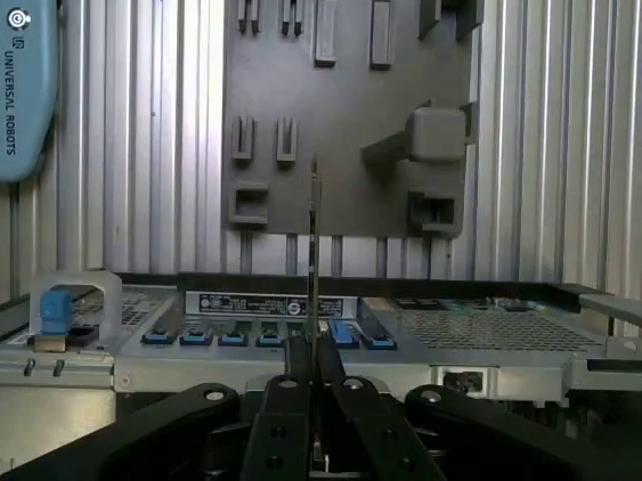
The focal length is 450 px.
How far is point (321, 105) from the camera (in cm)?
37.9
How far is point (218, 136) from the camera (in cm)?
38.4
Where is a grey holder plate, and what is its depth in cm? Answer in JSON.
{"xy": [331, 71], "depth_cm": 37.8}
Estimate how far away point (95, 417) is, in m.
0.221
